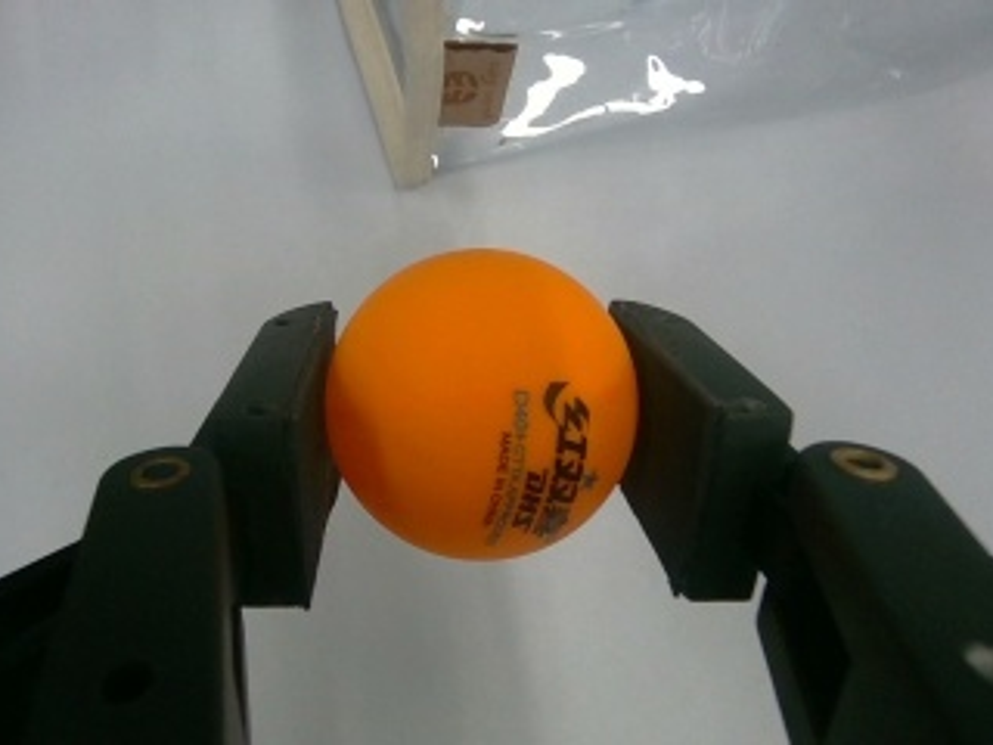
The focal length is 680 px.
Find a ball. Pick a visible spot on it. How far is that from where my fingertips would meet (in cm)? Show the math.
Where the fingertips would meet: pixel (477, 411), depth: about 11.2 cm
Ball: pixel (476, 401), depth: about 8.4 cm
Ahead = object depth - fingertip depth = 8.4 - 11.2 = -2.8 cm
Right of the fingertips: about -0.2 cm
Down from the fingertips: about -0.3 cm
Distance = sqrt(ahead^2 + right^2 + down^2) = sqrt((-2.8)^2 + (-0.2)^2 + (-0.3)^2) = 2.8 cm
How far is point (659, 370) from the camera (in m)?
0.09
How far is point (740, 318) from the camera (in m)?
0.20
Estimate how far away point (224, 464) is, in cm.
7.7
